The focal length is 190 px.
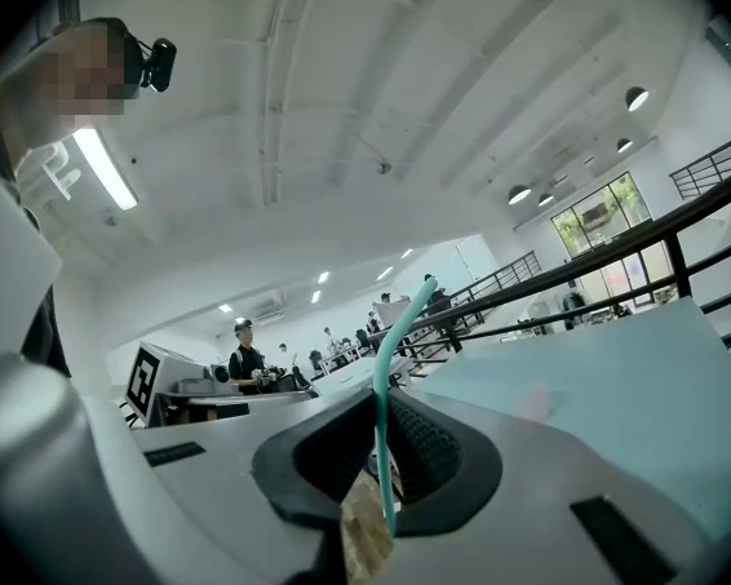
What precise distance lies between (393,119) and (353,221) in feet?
5.989

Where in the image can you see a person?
[242,353]

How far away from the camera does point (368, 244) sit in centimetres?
343.1

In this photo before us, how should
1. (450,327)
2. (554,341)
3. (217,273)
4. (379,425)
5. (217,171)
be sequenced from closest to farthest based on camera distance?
(379,425), (554,341), (450,327), (217,171), (217,273)

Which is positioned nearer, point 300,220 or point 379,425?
point 379,425

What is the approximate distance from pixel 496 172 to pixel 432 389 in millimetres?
6006

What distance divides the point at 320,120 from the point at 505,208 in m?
7.359

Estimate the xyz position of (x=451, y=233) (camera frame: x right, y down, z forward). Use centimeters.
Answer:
(210.0, -147.5, 441.6)

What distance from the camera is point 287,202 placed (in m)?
2.968

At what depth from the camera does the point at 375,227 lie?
3.570 meters

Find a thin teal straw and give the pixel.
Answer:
(388,341)

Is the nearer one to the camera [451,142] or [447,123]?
[447,123]

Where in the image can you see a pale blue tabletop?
(615, 390)

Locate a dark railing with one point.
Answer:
(642,244)

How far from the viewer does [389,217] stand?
12.338 ft

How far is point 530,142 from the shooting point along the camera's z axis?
10.374ft

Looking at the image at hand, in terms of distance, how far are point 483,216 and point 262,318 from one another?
7851 millimetres

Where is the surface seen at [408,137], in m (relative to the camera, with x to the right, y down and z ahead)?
(0.723, -2.760, 2.871)

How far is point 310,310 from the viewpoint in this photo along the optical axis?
21.550ft

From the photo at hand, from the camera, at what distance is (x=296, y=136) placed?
211.7cm

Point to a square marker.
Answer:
[144,380]

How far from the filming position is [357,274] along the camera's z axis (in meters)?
6.129
